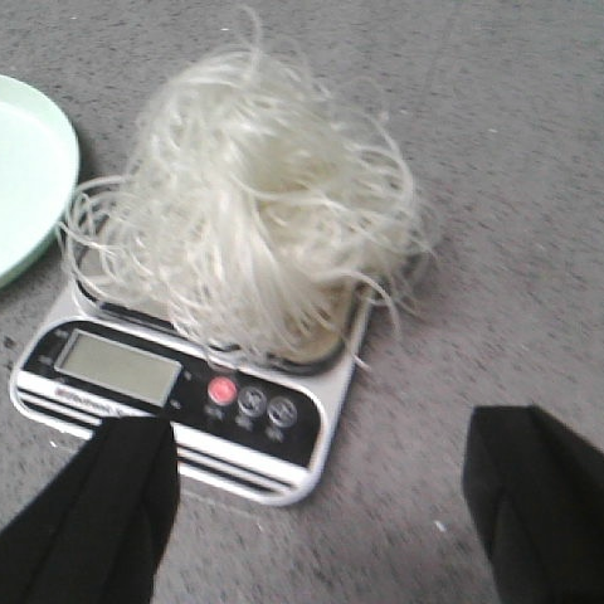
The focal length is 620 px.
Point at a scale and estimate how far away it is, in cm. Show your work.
Location: (253, 424)
Endpoints: (47, 317), (340, 408)
Size in pixels = √((340 − 47)² + (408 − 317)²) = 307 px
Physical size ≈ 14.8 cm
Depth = focal length × physical size / size in pixels = 620 × 14.8 / 307 = 29.9 cm
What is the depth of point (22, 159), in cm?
37.5
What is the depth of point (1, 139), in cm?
38.4
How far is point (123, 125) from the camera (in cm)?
40.4
